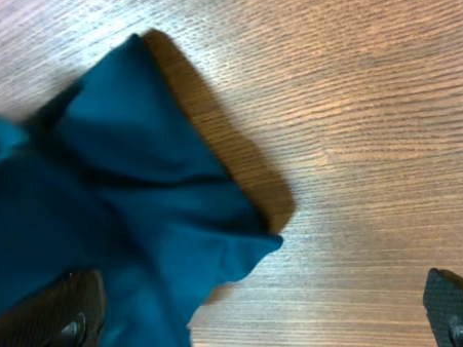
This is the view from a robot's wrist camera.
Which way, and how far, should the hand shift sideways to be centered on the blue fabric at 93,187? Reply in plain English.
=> For the fingers to line up with the blue fabric at 93,187, the hand should shift 0.102 metres to the left.
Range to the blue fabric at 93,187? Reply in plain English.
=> Measured from the camera, the blue fabric at 93,187 is 0.189 metres away.
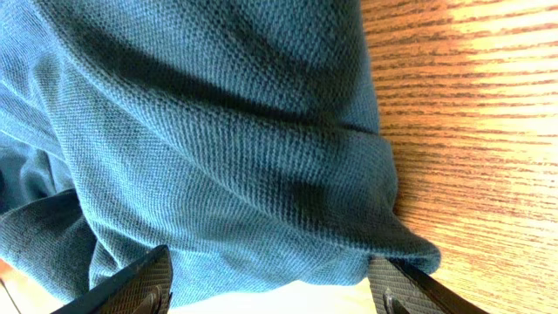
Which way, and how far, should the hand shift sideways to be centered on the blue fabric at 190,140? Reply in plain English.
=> For the fingers to line up with the blue fabric at 190,140, the hand should shift 0.022 metres to the left.
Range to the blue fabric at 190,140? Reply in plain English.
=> Measured from the camera, the blue fabric at 190,140 is 0.074 metres away.
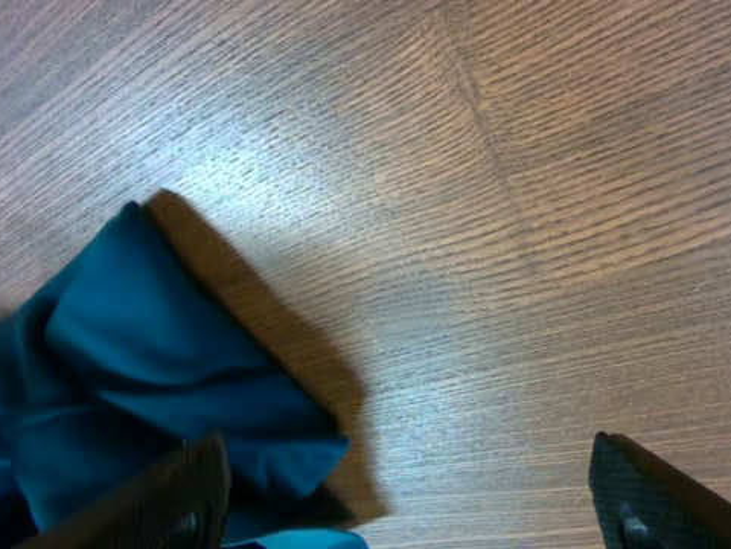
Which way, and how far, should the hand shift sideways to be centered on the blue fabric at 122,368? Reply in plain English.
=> For the fingers to line up with the blue fabric at 122,368, the hand should shift 0.134 metres to the left.
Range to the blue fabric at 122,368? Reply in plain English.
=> Measured from the camera, the blue fabric at 122,368 is 0.220 metres away.
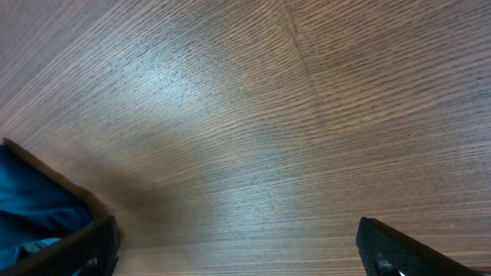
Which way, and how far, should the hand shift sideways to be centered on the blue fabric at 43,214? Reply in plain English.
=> For the fingers to line up with the blue fabric at 43,214, the hand should shift 0.241 metres to the left.
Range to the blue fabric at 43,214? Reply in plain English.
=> Measured from the camera, the blue fabric at 43,214 is 0.296 metres away.
